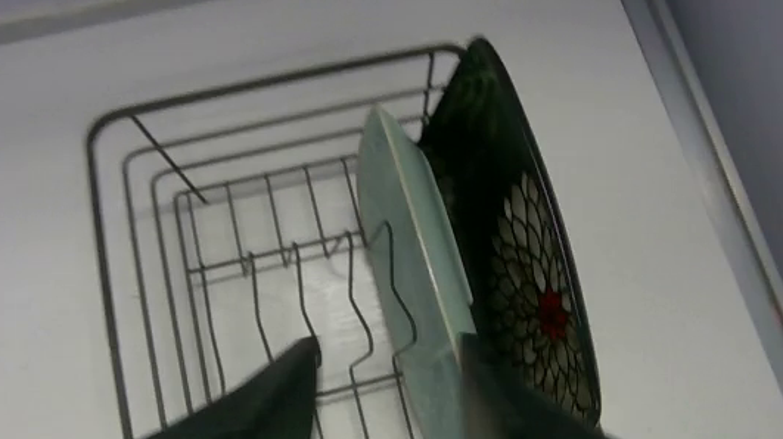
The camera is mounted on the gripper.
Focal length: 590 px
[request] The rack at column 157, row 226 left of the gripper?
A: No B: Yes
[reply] B: Yes
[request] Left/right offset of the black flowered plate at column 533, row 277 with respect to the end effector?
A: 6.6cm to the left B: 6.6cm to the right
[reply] B: 6.6cm to the right
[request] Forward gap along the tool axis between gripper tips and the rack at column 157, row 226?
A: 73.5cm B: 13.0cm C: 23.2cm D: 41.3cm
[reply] C: 23.2cm
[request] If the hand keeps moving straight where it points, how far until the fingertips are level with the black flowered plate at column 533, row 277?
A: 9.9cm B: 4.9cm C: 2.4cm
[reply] A: 9.9cm
